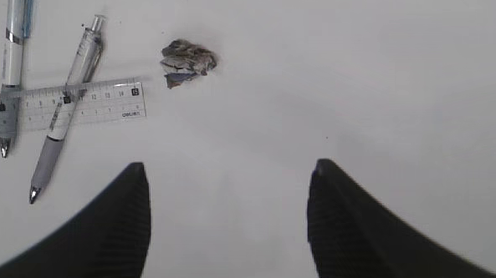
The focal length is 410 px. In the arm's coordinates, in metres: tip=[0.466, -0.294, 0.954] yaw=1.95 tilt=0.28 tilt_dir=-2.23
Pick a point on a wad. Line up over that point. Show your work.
Wad: pixel (187, 62)
Going straight down, the gripper lands at: (256, 78)
Error right in the picture ~ -0.046 m
Error up in the picture ~ 0.013 m
Picture right, in the arm's axes = (cos(yaw), sin(yaw)) = (cos(1.95), sin(1.95)) = (-0.370, 0.929)
Picture up, in the arm's axes = (-sin(yaw), cos(yaw)) = (-0.929, -0.370)
Move = error right * picture right + error up * picture up = -0.046 * (-0.370, 0.929) + 0.013 * (-0.929, -0.370) = (0.005, -0.048) m
Goal = tip + move = (0.466, -0.294) + (0.005, -0.048) = (0.471, -0.342) m
Length of the move = sqrt(0.005**2 + (-0.048)**2) = 0.048 m
Lined up already (within 0.02 m)? 0.048 >= 0.02, so no
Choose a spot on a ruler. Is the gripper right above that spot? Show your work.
Ruler: pixel (112, 102)
Going straight down, the gripper lands at: (256, 78)
Error right in the picture ~ -0.102 m
Error up in the picture ~ -0.018 m
Picture right, in the arm's axes = (cos(yaw), sin(yaw)) = (cos(1.95), sin(1.95)) = (-0.370, 0.929)
Picture up, in the arm's axes = (-sin(yaw), cos(yaw)) = (-0.929, -0.370)
Move = error right * picture right + error up * picture up = -0.102 * (-0.370, 0.929) + (-0.018) * (-0.929, -0.370) = (0.054, -0.088) m
Goal = tip + move = (0.466, -0.294) + (0.054, -0.088) = (0.520, -0.382) m
Length of the move = sqrt(0.054**2 + (-0.088)**2) = 0.103 m
Lined up (within 0.02 m)? 0.103 >= 0.02, so no
